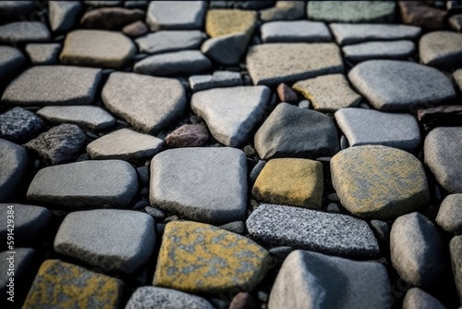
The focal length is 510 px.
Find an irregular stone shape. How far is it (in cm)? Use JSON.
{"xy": [312, 231], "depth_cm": 62.0}
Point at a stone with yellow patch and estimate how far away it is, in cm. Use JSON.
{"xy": [208, 259], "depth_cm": 59.0}
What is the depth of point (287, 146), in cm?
72.4
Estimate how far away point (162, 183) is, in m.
0.671
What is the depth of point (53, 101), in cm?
81.7
